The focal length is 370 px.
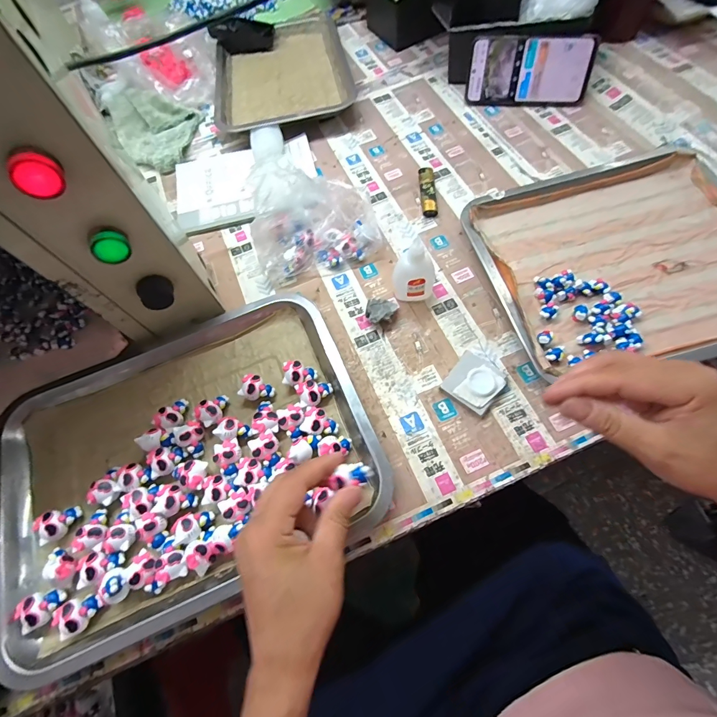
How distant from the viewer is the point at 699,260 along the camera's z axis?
0.40 meters

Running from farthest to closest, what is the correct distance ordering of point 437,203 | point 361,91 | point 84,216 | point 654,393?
point 361,91
point 437,203
point 84,216
point 654,393

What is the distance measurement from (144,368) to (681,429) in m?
0.46

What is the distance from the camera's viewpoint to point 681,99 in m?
0.47

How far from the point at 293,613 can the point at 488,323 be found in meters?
0.32

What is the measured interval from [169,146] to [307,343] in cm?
40.1

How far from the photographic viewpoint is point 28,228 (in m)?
0.27

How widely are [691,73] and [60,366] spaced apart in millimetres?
862

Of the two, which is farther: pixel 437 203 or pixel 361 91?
pixel 361 91

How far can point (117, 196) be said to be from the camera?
10.84 inches

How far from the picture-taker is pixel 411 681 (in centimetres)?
35.0

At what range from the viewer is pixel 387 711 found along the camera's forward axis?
13.17 inches

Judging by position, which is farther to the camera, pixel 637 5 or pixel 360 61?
pixel 360 61

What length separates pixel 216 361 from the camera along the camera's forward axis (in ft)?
1.32

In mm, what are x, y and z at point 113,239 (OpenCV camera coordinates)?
(-194, -94, 289)

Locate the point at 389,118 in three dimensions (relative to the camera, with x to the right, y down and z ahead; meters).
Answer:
(0.047, -0.360, 0.550)

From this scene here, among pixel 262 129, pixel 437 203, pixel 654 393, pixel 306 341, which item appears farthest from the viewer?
pixel 262 129

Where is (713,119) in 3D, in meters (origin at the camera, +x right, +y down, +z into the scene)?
(0.435, -0.293, 0.448)

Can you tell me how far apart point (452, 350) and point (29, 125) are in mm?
367

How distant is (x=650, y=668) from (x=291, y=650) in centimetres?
34.5

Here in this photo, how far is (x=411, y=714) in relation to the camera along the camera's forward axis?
33.7 centimetres

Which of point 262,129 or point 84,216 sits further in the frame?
point 262,129

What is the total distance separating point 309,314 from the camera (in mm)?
397
